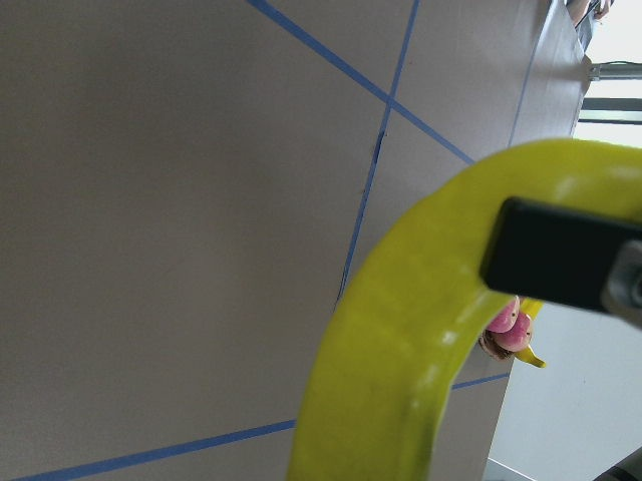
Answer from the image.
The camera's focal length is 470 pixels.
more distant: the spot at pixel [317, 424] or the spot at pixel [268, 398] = The spot at pixel [268, 398]
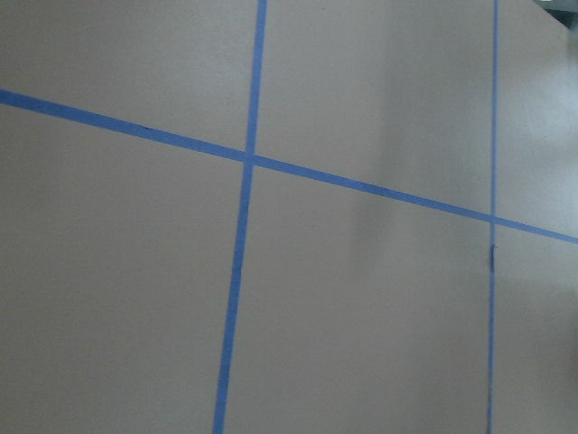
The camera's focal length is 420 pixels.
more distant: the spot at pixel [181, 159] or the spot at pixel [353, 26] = The spot at pixel [353, 26]
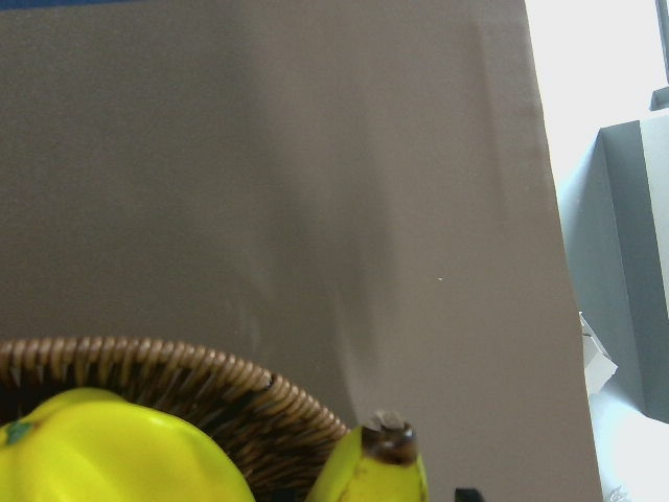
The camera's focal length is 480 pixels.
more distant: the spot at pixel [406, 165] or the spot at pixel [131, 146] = The spot at pixel [406, 165]
